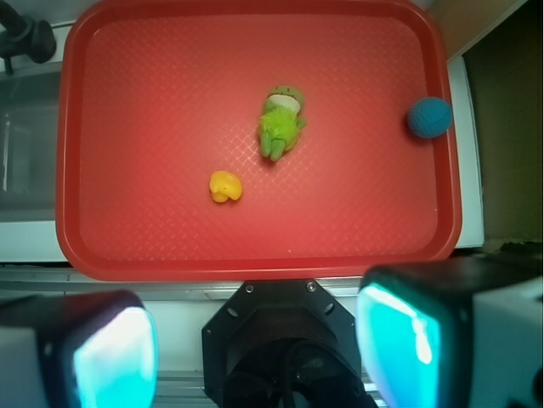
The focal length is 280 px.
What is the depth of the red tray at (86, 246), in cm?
28.6
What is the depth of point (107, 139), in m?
0.285
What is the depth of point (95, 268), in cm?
26.6
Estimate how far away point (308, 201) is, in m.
0.287
